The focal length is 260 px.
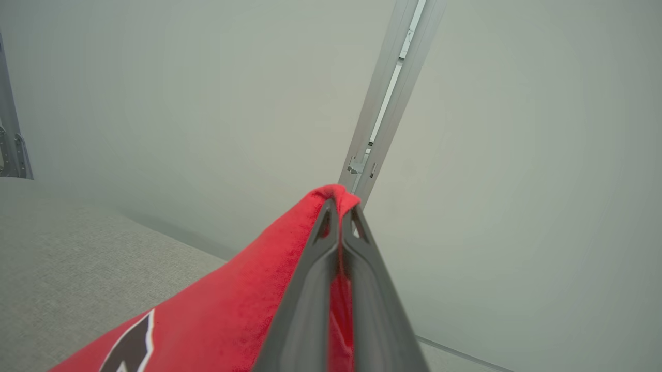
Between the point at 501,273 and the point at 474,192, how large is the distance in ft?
0.709

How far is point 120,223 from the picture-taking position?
1.267 feet

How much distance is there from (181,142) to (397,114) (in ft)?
1.672

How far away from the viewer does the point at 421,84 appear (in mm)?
475

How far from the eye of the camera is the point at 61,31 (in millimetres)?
564

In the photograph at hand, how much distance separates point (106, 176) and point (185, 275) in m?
0.587

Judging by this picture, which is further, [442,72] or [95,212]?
[442,72]

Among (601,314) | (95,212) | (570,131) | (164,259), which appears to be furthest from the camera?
(601,314)

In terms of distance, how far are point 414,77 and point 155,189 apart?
2.293 feet

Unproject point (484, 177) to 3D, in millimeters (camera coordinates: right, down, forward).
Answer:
(312, -15, 507)

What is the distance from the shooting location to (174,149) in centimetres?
62.6

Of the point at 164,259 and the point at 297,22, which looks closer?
the point at 164,259

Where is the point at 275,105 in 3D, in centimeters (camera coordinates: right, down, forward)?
(-11.5, -16.9, 54.0)

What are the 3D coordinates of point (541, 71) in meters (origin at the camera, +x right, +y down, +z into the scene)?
(0.366, -0.196, 0.423)

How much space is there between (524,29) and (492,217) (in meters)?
0.353

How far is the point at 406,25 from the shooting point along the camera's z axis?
44.8 centimetres

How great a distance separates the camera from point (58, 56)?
0.590 meters

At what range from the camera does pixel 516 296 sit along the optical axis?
586mm

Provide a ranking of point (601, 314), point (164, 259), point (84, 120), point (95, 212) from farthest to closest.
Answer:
1. point (84, 120)
2. point (601, 314)
3. point (95, 212)
4. point (164, 259)

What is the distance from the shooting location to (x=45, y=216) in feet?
1.127

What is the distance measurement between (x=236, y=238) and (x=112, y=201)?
0.397 metres

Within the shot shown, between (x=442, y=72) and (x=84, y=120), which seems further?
(x=84, y=120)

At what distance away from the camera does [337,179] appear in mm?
573
